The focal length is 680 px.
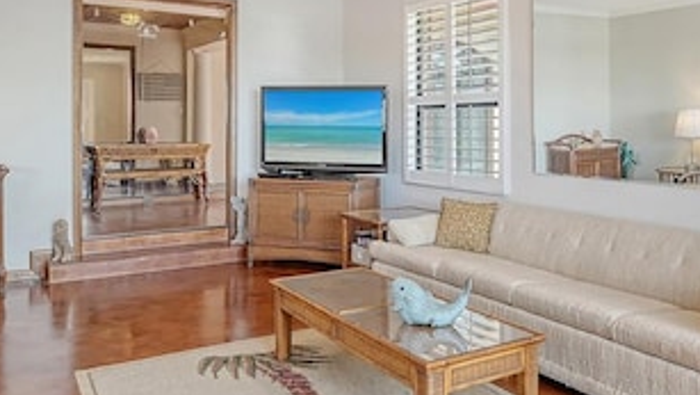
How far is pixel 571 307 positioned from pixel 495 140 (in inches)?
75.2

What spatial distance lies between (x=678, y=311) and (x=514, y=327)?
83cm

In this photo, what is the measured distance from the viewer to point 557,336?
3263mm

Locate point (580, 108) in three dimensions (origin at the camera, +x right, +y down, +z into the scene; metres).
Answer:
(1.47, -0.56, 4.14)

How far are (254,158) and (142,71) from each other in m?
5.20

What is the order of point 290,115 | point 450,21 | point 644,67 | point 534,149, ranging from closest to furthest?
point 644,67
point 534,149
point 450,21
point 290,115

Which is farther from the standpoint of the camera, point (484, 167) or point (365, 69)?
point (365, 69)

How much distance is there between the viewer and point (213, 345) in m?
4.13

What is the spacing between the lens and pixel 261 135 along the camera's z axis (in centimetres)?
663

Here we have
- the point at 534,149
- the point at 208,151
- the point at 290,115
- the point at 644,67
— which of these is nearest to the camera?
the point at 644,67

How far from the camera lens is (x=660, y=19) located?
3528 mm

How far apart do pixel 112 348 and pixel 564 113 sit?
3.05 m

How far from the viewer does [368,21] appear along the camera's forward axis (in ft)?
21.4

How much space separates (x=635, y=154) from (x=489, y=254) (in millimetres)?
1182

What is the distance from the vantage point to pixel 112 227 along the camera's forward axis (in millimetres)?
7433

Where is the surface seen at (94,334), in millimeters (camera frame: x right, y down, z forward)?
(-1512, 805, 4446)

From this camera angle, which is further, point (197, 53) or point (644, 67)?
point (197, 53)

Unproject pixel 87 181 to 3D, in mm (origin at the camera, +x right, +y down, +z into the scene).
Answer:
(-3284, -244, 9188)

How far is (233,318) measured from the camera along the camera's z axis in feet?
15.4

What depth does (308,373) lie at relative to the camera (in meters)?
3.59

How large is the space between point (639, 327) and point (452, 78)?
293 cm

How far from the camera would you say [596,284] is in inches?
143

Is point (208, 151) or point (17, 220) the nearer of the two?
point (17, 220)
